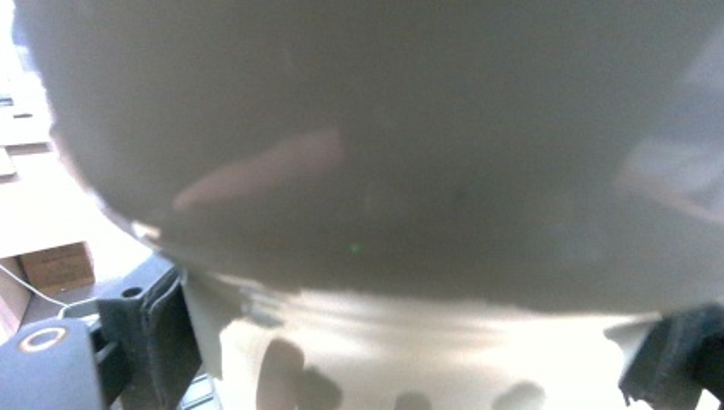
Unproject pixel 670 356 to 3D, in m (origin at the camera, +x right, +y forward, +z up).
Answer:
(0.056, 0.067, -0.027)

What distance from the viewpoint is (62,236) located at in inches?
49.28

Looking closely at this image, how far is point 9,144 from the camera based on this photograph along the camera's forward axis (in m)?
1.091

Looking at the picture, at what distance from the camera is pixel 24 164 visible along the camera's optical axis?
1.139 meters

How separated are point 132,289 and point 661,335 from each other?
9.9cm

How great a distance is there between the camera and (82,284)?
1592 millimetres

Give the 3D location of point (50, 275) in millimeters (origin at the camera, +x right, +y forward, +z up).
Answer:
(-1277, 1506, -289)

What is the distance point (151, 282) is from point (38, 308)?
6.363 ft

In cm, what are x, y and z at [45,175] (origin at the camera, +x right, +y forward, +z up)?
(-101.1, 117.2, 9.7)

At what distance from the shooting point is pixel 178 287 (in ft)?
0.250

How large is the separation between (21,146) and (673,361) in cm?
153.1

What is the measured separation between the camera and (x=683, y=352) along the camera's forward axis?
67mm

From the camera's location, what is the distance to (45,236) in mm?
1226

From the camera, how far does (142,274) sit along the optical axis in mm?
76

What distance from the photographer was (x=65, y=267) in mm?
1529

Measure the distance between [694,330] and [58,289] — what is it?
2.016 m
